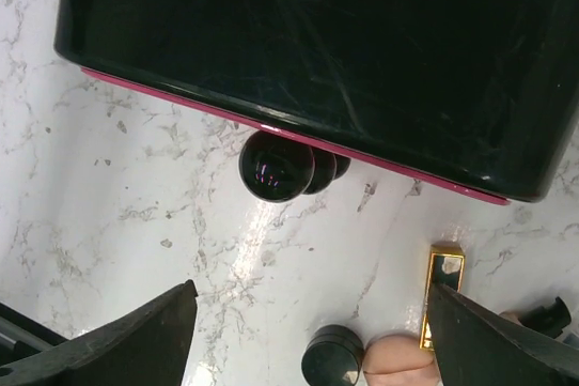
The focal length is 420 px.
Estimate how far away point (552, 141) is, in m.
0.125
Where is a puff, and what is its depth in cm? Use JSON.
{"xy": [400, 368], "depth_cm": 32.3}
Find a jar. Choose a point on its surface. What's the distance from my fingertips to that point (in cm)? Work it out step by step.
Where the fingertips would meet: pixel (309, 293), depth ≈ 14.9 cm
Jar: pixel (331, 358), depth ≈ 31.4 cm
Ahead = object depth - fingertip depth = 31.4 - 14.9 = 16.5 cm
Right of the fingertips ≈ 1.4 cm
Down from the fingertips ≈ 7.2 cm
Total distance = √(ahead² + right² + down²) = √(16.5² + 1.4² + 7.2²) = 18.1 cm
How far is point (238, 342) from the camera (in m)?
0.365
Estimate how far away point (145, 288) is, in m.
0.376
